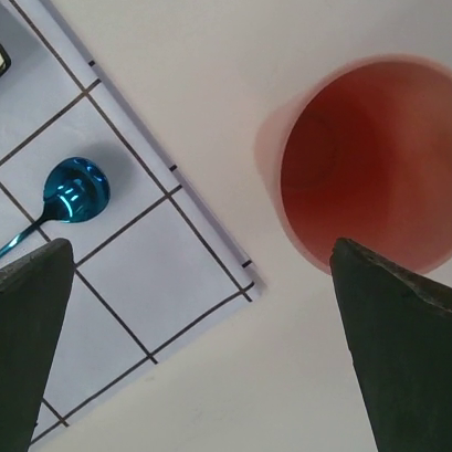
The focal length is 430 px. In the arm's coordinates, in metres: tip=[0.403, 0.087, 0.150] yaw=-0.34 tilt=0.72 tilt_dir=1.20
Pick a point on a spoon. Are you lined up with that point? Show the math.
Spoon: at (76, 188)
Spot straight below the gripper: (196, 187)
Offset right in the image ~ -0.072 m
Offset up in the image ~ 0.004 m
Image right, in the arm's axes = (cos(yaw), sin(yaw)) = (cos(-0.34), sin(-0.34)) = (0.943, -0.333)
Image up, in the arm's axes = (-sin(yaw), cos(yaw)) = (0.333, 0.943)
Move = offset right * image right + offset up * image up = -0.072 * (0.943, -0.333) + 0.004 * (0.333, 0.943) = (-0.067, 0.028) m
Target = tip + move = (0.403, 0.087) + (-0.067, 0.028) = (0.336, 0.115) m
Distance to move = sqrt((-0.067)**2 + 0.028**2) = 0.073 m
Lined up (within 0.02 m)? 0.073 >= 0.02, so no
